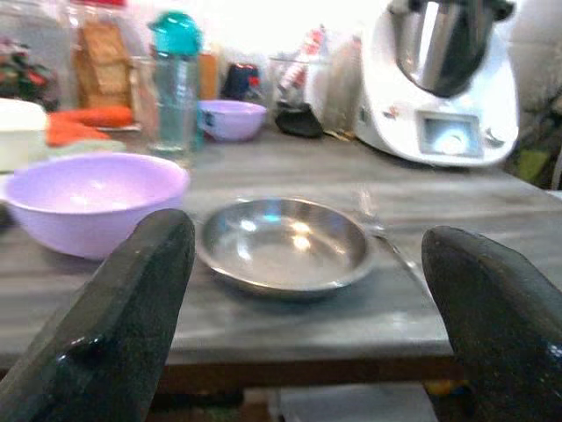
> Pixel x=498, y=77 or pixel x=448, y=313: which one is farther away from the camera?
Pixel x=498, y=77.
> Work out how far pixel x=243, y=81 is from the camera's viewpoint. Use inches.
29.4 in.
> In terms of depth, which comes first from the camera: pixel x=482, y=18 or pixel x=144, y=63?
Pixel x=144, y=63.
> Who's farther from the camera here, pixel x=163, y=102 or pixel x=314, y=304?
Pixel x=163, y=102.
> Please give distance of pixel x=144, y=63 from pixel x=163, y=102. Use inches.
2.4 in.
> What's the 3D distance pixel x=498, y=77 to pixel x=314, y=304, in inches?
25.3 in.
